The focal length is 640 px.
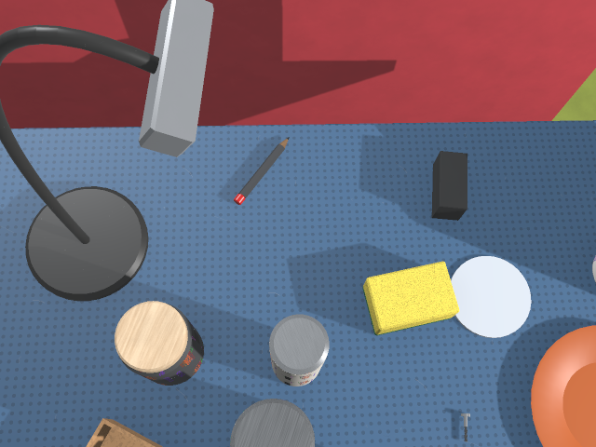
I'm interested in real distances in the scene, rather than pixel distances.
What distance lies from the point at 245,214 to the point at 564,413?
0.412 m

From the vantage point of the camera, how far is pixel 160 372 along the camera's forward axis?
58.0cm

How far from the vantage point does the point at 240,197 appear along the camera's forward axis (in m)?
0.736

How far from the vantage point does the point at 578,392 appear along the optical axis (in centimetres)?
67.8

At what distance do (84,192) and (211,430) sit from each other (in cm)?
29.7

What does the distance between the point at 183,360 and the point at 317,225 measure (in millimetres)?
231

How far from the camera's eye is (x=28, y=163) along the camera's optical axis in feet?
1.680

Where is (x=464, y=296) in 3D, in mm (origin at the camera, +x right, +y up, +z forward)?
(186, -82, 710)

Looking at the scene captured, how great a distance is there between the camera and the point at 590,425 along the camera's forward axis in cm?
66.7

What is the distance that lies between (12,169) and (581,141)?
26.91 inches

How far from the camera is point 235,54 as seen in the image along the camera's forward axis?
103.5 centimetres

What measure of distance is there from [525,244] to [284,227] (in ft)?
0.924

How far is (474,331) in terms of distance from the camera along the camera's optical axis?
2.288 feet

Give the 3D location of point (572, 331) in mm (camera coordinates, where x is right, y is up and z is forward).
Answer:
(307, -120, 704)

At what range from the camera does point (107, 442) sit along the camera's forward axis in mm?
655

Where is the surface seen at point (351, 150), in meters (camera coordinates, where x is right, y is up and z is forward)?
(0.065, 0.088, 0.769)

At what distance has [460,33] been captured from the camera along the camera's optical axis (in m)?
0.993
